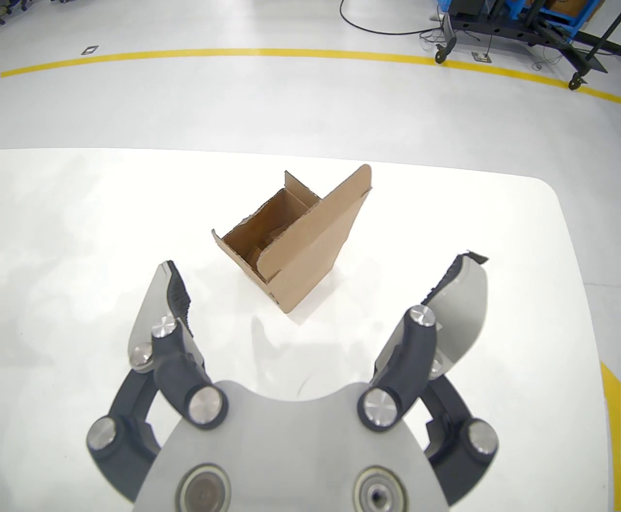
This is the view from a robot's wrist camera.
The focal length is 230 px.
Which is the more distant of pixel <111, 386> and pixel <376, 127>?
=> Pixel <376, 127>
Pixel <500, 395> or pixel <124, 169>, which one's closer?
=> Pixel <500, 395>
Give me the depth of pixel <224, 429>. Answer in metres. Roughly is fine.
=> 0.05 m
Which sits in front relative to the camera, pixel <401, 92> or pixel <72, 299>?
=> Pixel <72, 299>
